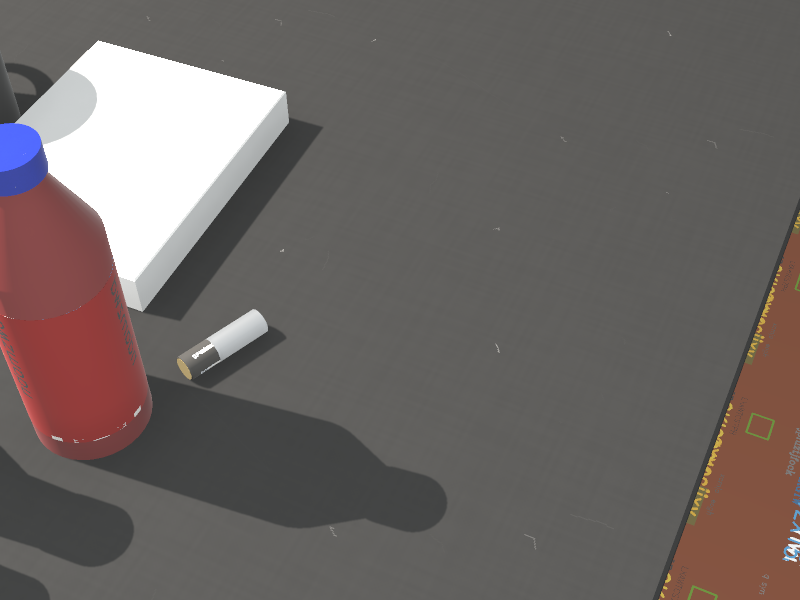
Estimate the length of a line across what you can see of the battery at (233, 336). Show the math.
True size ≈ 5.2 cm
Edges: (181, 370), (263, 317)
Size in pixels = √((263 − 181)² + (370 − 317)²) = 98 px
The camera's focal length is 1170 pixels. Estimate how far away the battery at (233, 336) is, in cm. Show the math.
Depth = focal length × true size / size in pixels = 1170 × 5.2 / 98 = 62.1 cm
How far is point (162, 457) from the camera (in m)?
0.584
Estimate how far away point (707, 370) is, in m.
0.617
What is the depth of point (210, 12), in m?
0.839
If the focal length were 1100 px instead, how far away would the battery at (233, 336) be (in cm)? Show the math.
Depth = focal length × true size / size in pixels = 1100 × 5.2 / 98 = 58.4 cm
